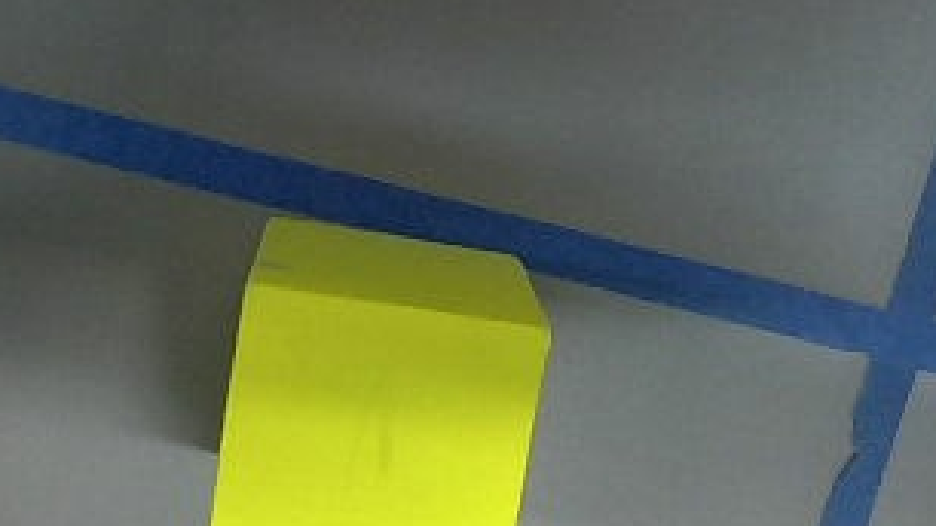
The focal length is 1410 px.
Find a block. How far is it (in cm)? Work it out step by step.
Pixel: (380, 417)
Opposite edges: (227, 394), (532, 445)
Size in the image = sqrt((532 - 227)**2 + (445 - 394)**2) = 309 px
Physical size ~ 4.6 cm
Distance = focal length * physical size / size in the image = 1410 * 4.6 / 309 = 21.0 cm
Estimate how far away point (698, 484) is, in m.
0.27
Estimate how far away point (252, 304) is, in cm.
20.8
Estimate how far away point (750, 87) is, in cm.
26.1
